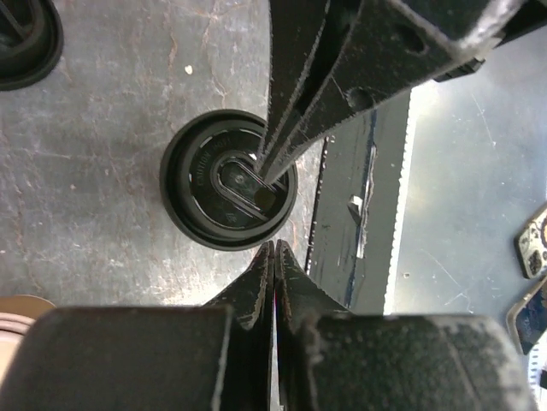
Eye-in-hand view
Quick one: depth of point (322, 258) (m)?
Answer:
Roughly 0.360 meters.
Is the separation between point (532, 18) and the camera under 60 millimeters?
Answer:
Nope.
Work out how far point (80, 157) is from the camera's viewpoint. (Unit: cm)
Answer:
Roughly 25.5 centimeters.
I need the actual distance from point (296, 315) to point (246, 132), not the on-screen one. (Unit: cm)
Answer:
Roughly 14.7 centimeters.
